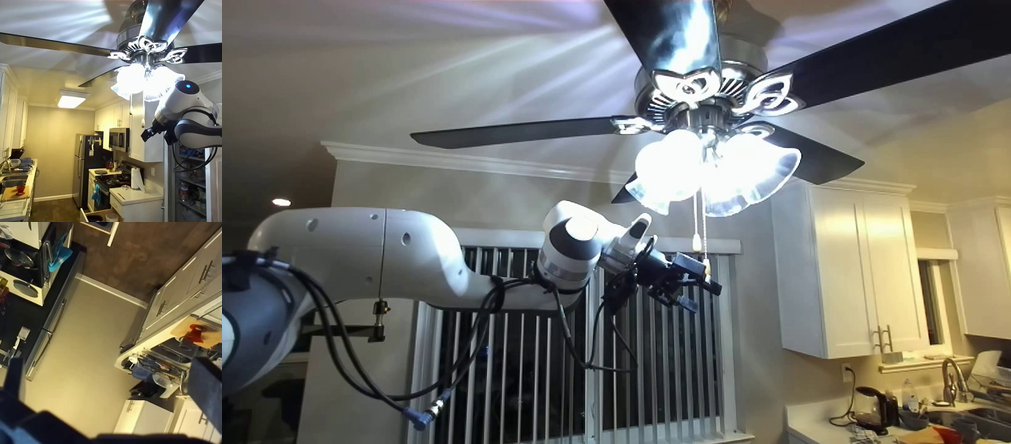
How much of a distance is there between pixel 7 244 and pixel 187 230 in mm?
1563

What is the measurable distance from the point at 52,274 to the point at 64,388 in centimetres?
207.2

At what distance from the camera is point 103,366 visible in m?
4.492

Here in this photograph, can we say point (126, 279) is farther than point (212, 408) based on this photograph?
Yes

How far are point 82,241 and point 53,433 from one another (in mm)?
3627

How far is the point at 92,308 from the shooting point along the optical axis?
4567 millimetres

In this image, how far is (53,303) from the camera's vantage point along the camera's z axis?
11.810 ft

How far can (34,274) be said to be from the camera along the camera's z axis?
2.487 m

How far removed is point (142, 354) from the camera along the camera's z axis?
12.542 feet

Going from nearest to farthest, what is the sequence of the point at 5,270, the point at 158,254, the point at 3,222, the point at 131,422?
the point at 3,222 → the point at 5,270 → the point at 158,254 → the point at 131,422

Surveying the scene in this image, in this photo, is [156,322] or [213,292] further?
[156,322]

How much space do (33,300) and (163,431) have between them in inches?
84.04

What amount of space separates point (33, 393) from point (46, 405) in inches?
9.82

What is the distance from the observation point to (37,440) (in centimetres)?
8.3

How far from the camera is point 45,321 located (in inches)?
141.73

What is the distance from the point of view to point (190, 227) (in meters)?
2.761

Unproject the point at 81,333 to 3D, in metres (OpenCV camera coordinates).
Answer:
(-0.436, 0.012, 4.467)

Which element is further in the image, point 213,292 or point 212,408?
point 213,292

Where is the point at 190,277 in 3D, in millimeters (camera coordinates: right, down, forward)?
(648, -466, 2736)

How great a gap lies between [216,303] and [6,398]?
1903 millimetres

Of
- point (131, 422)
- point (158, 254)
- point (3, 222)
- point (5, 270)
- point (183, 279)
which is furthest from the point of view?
point (131, 422)

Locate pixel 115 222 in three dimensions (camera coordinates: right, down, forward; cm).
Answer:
(2.0, -67.4, 191.4)

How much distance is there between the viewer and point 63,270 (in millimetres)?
3619
